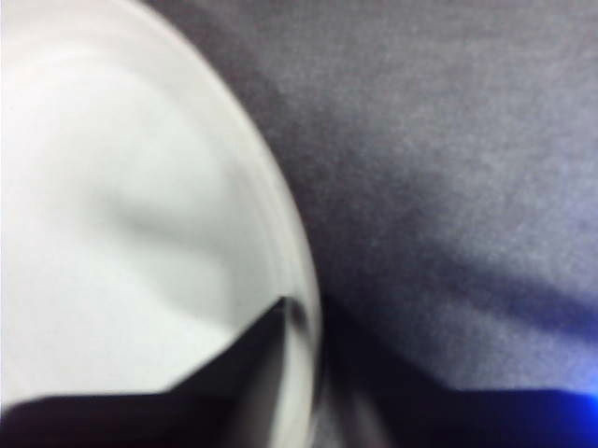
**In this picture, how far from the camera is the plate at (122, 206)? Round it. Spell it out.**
six inches

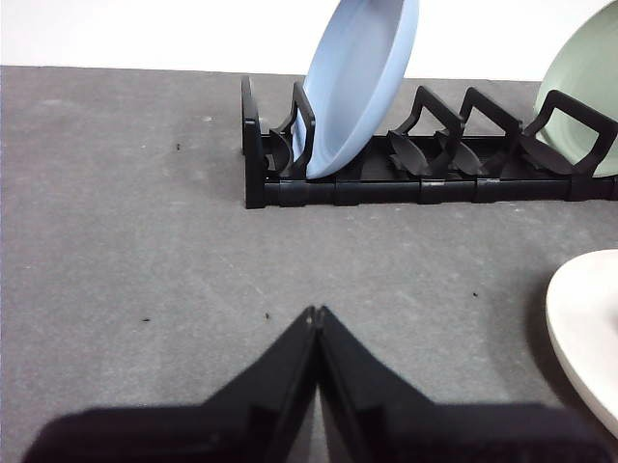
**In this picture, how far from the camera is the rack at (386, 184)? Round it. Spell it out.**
sixteen inches

